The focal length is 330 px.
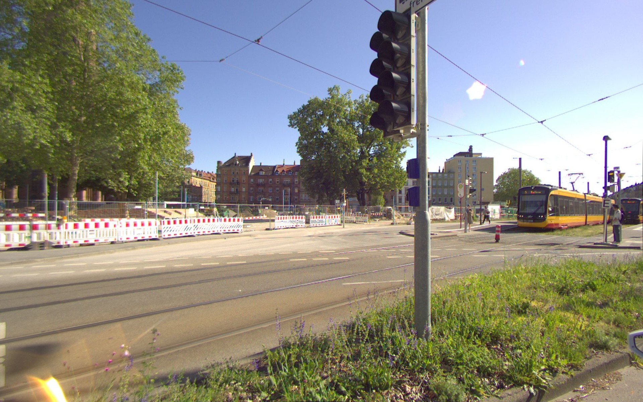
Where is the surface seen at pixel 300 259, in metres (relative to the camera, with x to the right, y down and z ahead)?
(-0.68, 1.53, 9.36)

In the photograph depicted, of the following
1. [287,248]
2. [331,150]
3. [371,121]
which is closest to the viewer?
[371,121]

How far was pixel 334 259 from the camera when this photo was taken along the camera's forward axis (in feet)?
31.1

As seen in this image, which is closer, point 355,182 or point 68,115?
point 68,115

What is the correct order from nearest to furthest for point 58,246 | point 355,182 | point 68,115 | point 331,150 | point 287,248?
point 287,248 < point 58,246 < point 68,115 < point 331,150 < point 355,182

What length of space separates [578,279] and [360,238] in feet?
35.3

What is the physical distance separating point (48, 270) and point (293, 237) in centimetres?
1058

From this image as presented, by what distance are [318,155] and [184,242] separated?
3678 cm

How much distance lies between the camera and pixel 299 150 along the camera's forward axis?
189ft

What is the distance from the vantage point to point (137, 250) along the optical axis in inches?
477

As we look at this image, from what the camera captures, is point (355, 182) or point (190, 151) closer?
point (190, 151)

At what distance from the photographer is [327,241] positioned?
47.7 feet

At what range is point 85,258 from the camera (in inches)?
400

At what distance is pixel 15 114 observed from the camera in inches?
792

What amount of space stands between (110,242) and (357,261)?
11.4 metres

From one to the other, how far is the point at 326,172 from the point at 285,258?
140ft

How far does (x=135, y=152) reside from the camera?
27.6 m

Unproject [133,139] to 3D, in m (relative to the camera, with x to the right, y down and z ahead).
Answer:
(-14.94, -4.78, 25.82)

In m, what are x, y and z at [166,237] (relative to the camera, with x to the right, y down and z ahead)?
(-8.54, 1.78, 17.89)

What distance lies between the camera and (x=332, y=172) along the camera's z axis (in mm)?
51086

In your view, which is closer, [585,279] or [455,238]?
[585,279]

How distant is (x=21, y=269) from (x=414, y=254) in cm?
1056

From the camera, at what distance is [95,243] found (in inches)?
564
